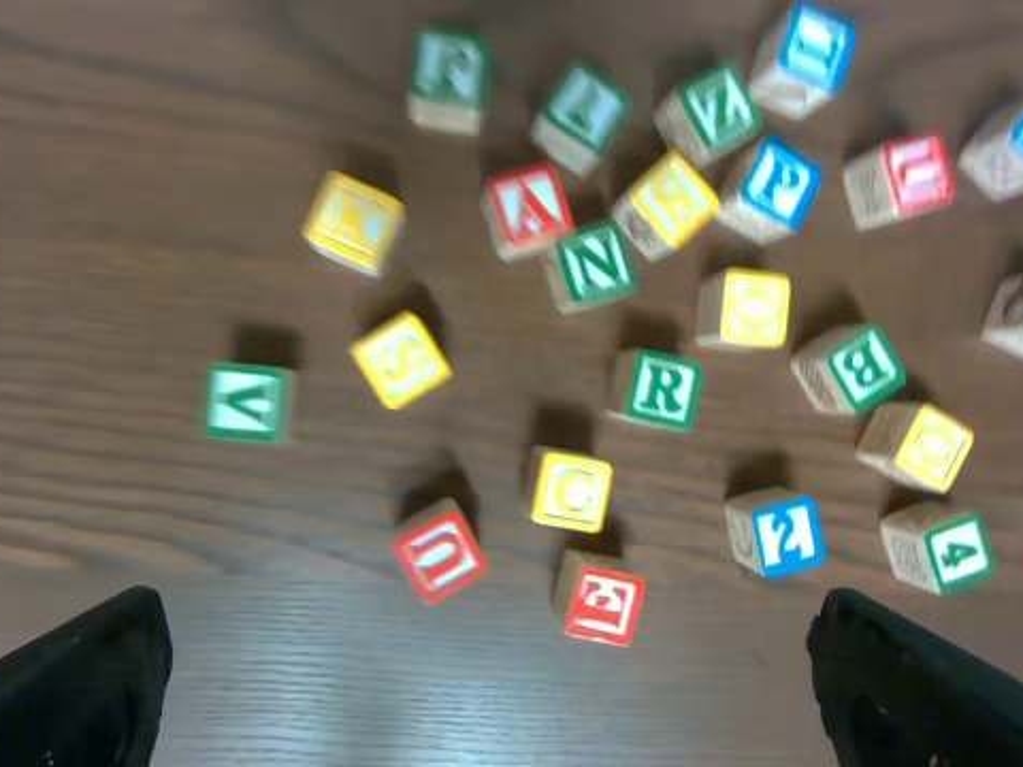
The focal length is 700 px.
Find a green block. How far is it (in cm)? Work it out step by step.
Position in the image: (250, 386)
Edge pixels: (207, 399), (290, 406)
Span in the image = √((290 − 207)² + (406 − 399)²) = 83 px
Real span ≈ 3.3 cm
Distance from the camera = focal length × real span ÷ span in the image = 700 × 3.3 ÷ 83 = 27.8 cm
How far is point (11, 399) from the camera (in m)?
0.297
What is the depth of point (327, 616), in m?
0.310
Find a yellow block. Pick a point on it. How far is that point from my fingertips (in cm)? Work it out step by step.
Where the fingertips would meet: at (477, 630), depth ≈ 9.5 cm
Yellow block: at (401, 361), depth ≈ 28.4 cm
Forward = object depth − fingertip depth = 28.4 − 9.5 = 18.9 cm
Right of the fingertips ≈ -3.3 cm
Down from the fingertips ≈ -4.3 cm
Straight-line distance = √(forward² + right² + down²) = √(18.9² + (-3.3)² + (-4.3)²) = 19.7 cm
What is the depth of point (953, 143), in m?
0.340
